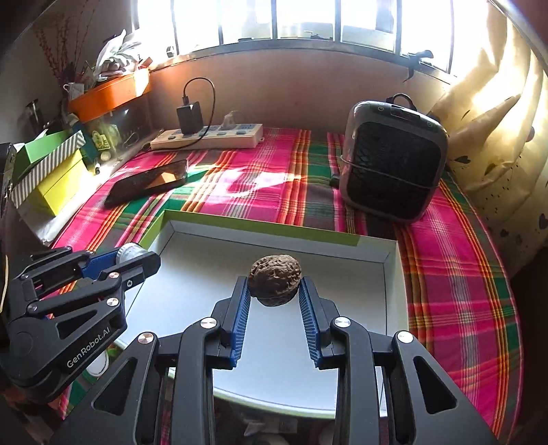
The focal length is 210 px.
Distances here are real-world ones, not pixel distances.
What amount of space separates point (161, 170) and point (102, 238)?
0.156 meters

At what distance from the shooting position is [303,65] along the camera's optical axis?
0.358 metres

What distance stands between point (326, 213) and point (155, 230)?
19.6cm

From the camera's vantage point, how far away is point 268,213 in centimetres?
24.8

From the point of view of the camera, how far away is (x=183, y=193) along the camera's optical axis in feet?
0.937

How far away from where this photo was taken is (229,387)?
0.405ft

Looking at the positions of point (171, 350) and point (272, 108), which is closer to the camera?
point (171, 350)

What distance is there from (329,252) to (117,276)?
17.7 cm

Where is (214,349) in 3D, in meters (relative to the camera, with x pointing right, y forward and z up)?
(-0.021, 0.066, -0.044)

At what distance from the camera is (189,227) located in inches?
8.64

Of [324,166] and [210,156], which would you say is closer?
[324,166]

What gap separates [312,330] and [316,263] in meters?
0.123

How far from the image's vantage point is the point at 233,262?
0.661 feet

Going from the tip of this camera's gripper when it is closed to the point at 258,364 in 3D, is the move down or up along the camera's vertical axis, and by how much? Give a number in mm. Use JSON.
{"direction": "down", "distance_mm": 66}

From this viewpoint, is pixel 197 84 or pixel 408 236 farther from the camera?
pixel 197 84

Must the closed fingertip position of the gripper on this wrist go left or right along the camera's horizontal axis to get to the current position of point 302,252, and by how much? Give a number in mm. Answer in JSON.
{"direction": "right", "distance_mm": 28}

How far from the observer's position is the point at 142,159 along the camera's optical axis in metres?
0.399

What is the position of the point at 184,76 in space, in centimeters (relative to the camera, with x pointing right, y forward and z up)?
(-23.9, 42.2, 41.3)

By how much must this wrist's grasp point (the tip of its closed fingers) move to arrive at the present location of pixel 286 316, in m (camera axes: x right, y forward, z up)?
(0.010, 0.035, -0.035)

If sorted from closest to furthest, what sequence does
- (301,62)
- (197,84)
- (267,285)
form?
(267,285) → (301,62) → (197,84)

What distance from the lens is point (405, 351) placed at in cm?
5.4

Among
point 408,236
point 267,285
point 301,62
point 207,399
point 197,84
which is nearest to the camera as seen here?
point 207,399

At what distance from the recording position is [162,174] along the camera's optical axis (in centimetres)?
31.1

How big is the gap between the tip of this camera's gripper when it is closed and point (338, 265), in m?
0.090

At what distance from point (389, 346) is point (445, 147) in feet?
0.645

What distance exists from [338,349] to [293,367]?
92mm

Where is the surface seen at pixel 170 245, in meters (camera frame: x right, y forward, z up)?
(-0.114, 0.218, -0.018)
